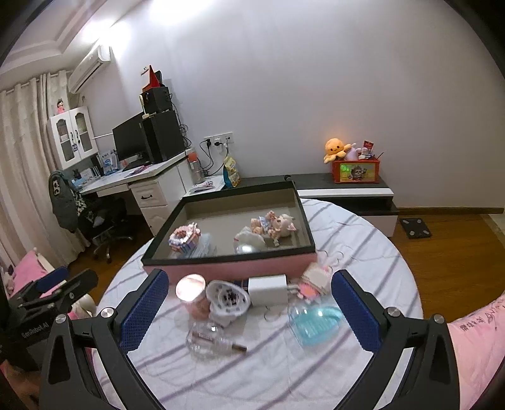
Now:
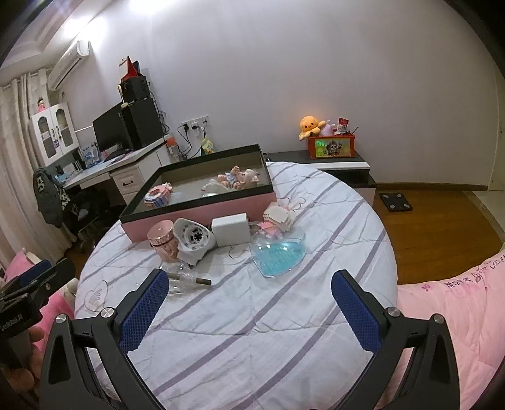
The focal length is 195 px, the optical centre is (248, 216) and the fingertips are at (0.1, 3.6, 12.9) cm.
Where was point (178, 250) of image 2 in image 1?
[210, 310]
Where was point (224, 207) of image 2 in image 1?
[261, 265]
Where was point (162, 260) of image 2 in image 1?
[190, 315]
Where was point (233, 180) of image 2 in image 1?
[268, 226]
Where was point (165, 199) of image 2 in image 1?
[193, 244]
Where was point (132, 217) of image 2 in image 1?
[156, 262]
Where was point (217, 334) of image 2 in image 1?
[253, 401]
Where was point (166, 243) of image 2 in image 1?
[197, 303]
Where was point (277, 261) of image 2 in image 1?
[314, 329]
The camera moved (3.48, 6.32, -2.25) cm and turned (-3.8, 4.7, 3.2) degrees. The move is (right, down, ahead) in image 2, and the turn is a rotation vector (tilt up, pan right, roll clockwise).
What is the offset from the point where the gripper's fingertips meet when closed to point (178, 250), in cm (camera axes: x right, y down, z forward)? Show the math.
In image 1: (210, 310)
Lens distortion: too large to triangulate
Depth by eye ~ 26.2 cm
Right of the camera ~ -10.0 cm
Down from the camera ~ 4.9 cm
From the fingertips = (right, down, depth) - fingertips = (-10.0, 4.9, 26.2) - (0.1, 3.6, 12.9) = (-10.1, 1.3, 13.3) cm
Would the fingertips close on that exact spot? no
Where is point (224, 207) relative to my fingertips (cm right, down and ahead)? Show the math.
In image 1: (261, 265)
Lens distortion: small
Corrected for the turn = (261, 265) rotated by (3.8, -4.7, -3.2) degrees = (247, 251)
Parallax in y = 251 - 207 = 44 px
Pixels from centre = 251 - 216 = 35 px
Depth = (focal length * move down - pixels from centre * move ahead) / parallax = (195 * 6.32 - 35 * (-2.25)) / 44 = (1232.4 - (-78.75)) / 44 = 1311.15 / 44 = 29.8 cm
Right of the camera = (x - centre x) * depth / focal length = (224 - 248) * 29.8 / 195 = -3.7 cm
Down from the camera = (y - centre y) * depth / focal length = (207 - 216) * 29.8 / 195 = -1.4 cm
From the fingertips = (right, down, depth) - fingertips = (-3.7, -1.4, 29.8) - (0.1, 3.6, 12.9) = (-3.8, -5.0, 16.9) cm
Would the fingertips close on that exact spot? no
